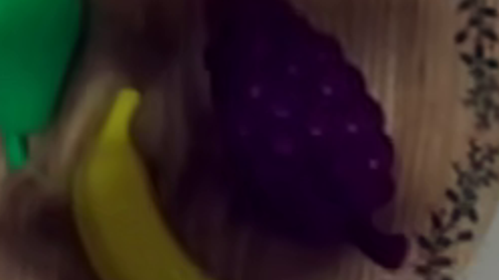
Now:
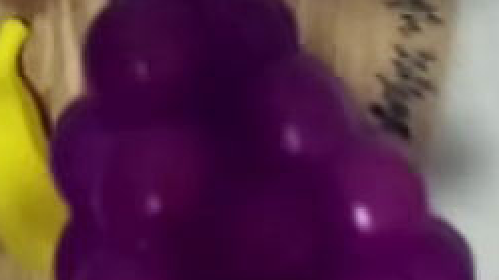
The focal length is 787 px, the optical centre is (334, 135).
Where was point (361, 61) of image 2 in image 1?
[439, 151]
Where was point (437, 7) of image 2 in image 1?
out of view
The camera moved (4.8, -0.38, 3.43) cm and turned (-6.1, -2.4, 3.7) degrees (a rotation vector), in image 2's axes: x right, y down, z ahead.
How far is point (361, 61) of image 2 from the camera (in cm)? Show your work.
Same point in image 1: (439, 151)
Lens distortion: small
Without the rotation = (439, 151) rotated by (6.1, 2.4, -3.7) degrees = (471, 59)
Disparity in x = 471 - 361 = 110 px
Pixels from centre = 471 - 334 = 137 px
Depth = (focal length * move right - pixels from centre * move ahead) / disparity = (787 * 4.8 - 137 * 3.43) / 110 = (3777.6 - 469.91) / 110 = 3307.69 / 110 = 30.1 cm
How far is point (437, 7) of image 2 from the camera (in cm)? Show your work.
Same point in image 1: out of view, so can't triangulate
Depth by eye: about 30.2 cm
